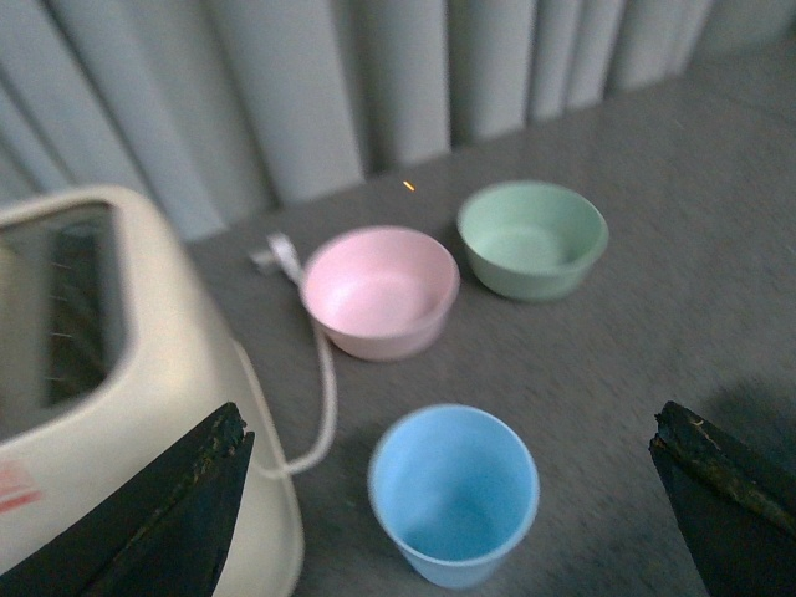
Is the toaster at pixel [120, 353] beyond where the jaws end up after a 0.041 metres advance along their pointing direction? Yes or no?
Yes

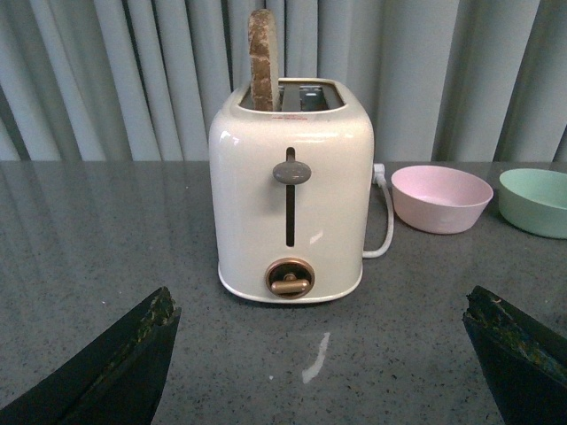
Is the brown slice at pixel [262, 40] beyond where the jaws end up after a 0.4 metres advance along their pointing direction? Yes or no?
No

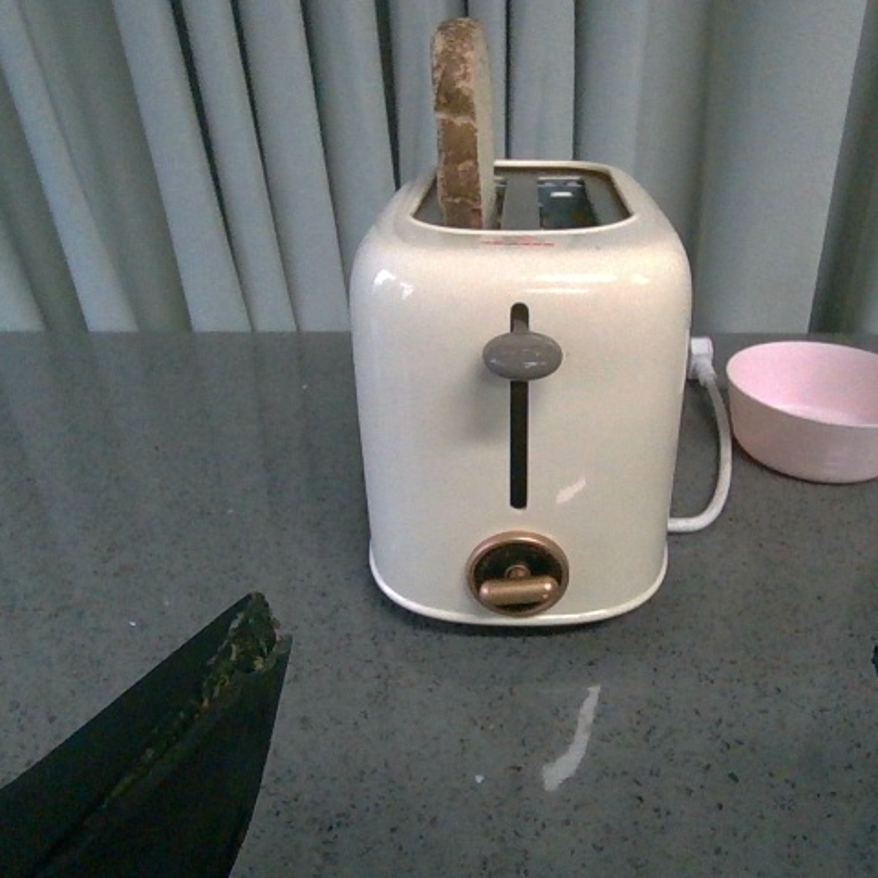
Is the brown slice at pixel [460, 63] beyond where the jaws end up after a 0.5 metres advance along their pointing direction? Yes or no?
No

